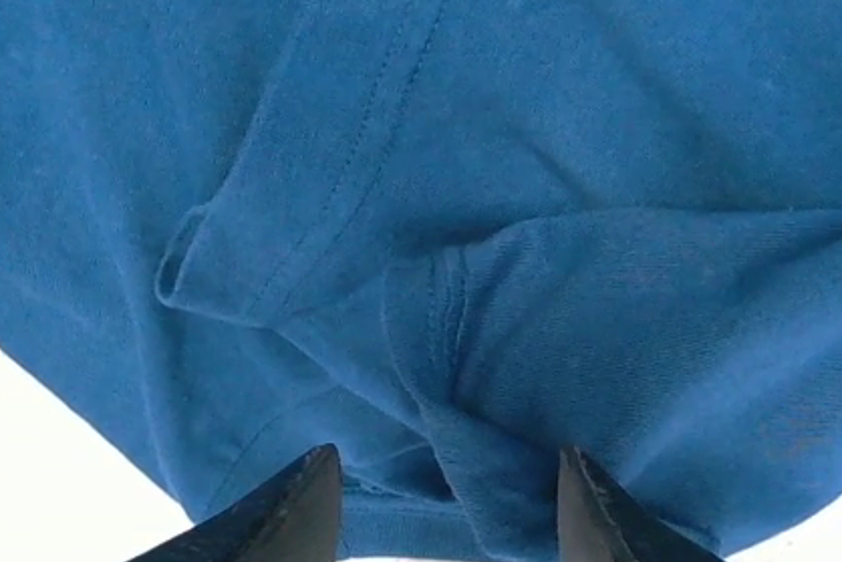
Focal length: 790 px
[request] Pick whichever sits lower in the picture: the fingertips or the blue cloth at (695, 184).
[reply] The fingertips
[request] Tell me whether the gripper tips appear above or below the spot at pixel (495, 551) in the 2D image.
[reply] Above
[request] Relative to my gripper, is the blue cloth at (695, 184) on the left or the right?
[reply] Right!
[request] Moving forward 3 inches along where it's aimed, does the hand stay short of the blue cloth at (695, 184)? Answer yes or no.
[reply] no
